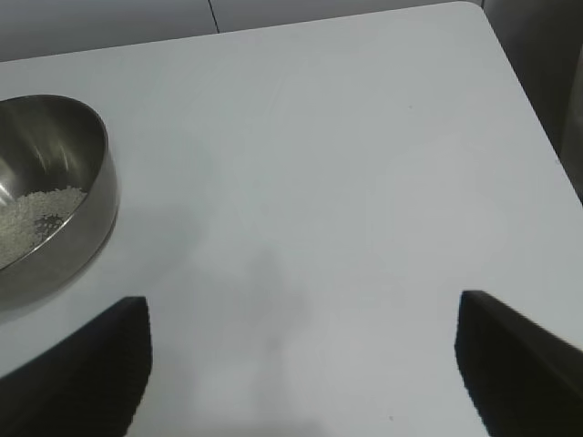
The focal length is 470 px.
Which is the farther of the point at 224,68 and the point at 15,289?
the point at 224,68

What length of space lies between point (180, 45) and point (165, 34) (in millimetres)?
67

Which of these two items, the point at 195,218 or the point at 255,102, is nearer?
the point at 195,218

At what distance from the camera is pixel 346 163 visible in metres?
0.462

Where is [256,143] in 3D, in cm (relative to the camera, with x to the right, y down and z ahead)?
(-4.1, -6.9, 49.6)

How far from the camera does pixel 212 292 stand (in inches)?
15.31

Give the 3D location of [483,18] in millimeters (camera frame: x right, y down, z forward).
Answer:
(232, -234, 580)

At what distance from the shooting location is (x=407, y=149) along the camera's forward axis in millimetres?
462

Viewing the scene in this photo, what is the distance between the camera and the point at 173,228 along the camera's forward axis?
17.31 inches

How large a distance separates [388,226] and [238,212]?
14.0 cm

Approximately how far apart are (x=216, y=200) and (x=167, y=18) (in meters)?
0.350

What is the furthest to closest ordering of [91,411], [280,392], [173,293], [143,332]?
[173,293] → [280,392] → [143,332] → [91,411]

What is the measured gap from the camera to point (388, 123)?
19.22 inches

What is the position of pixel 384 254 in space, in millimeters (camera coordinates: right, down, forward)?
(76, 39, 391)

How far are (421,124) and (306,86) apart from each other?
0.143 meters

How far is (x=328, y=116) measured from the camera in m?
0.508

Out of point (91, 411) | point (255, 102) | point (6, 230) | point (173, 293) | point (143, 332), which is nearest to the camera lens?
point (91, 411)

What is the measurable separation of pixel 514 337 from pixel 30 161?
50.4 cm

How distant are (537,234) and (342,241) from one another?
0.521ft

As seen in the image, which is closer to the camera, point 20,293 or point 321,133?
point 20,293

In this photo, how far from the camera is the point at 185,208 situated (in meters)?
0.453

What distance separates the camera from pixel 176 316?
1.245 ft

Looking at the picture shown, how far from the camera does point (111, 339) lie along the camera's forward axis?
3.89 inches
